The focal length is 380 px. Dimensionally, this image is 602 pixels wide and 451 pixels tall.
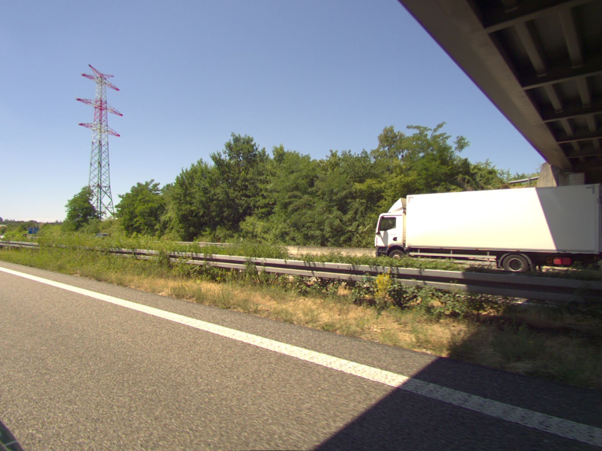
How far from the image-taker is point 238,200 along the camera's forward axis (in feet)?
149

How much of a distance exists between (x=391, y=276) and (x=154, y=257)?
7451 millimetres

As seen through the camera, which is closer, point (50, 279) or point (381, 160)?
point (50, 279)

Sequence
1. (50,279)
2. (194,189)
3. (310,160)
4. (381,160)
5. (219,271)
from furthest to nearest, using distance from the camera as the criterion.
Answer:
(194,189)
(310,160)
(381,160)
(50,279)
(219,271)

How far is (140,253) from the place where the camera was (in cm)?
1189

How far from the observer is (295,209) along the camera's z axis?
3603cm

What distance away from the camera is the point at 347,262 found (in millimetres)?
7278

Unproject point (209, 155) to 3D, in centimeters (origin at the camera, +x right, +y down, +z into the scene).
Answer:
(-1126, -834, 4535)

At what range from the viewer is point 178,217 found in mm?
51347

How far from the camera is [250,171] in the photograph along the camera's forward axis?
44.5m

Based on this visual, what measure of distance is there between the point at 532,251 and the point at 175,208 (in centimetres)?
4980

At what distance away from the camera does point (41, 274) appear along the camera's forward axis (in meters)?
12.3

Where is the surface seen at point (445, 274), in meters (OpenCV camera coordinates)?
(2.24, 0.75, 6.02)

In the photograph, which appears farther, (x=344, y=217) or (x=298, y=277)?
(x=344, y=217)

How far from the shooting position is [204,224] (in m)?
49.0

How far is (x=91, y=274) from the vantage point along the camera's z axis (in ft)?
36.7

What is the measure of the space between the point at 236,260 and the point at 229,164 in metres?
38.4

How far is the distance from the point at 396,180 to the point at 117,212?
4859 cm

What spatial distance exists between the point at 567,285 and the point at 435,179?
2882cm

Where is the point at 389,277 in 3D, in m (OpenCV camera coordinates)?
(1.53, 0.87, 6.62)

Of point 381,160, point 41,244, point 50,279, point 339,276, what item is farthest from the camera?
point 381,160

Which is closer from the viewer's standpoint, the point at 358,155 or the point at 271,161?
the point at 358,155

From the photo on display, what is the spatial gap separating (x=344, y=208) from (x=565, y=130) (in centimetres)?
1939
